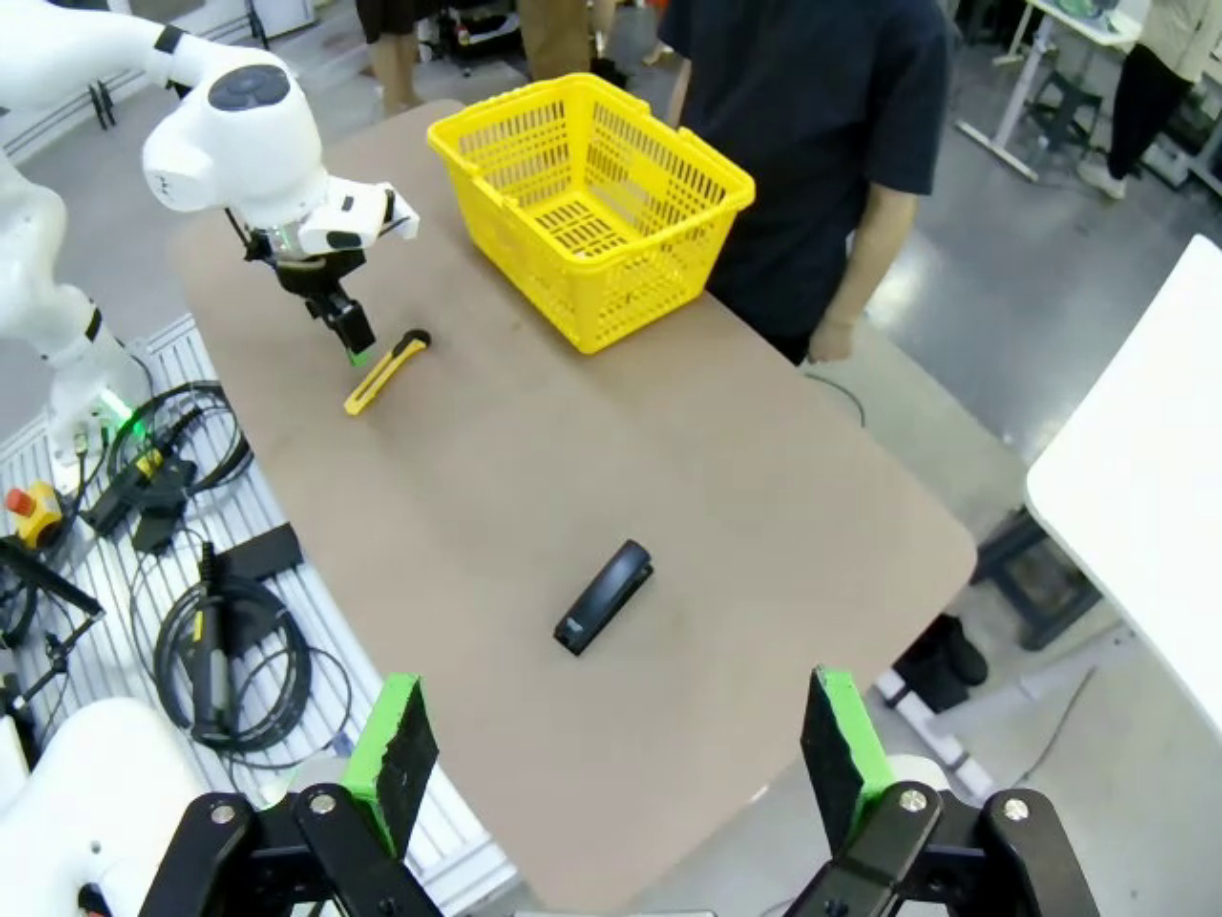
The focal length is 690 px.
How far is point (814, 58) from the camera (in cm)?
71.2
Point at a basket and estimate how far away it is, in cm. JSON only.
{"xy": [648, 289], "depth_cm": 77.4}
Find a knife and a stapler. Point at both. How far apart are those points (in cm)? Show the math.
Knife: pixel (382, 373), depth ≈ 80.1 cm
Stapler: pixel (602, 595), depth ≈ 62.9 cm
Offset in the image plane ≈ 35.4 cm
Depth offset = 80.1 − 62.9 = 17.2 cm
Total distance = √(offset in the image plane² + depth offset²) = √(35.4² + 17.2²) = 39.4 cm
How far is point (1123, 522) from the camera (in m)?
0.754
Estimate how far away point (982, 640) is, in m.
1.620
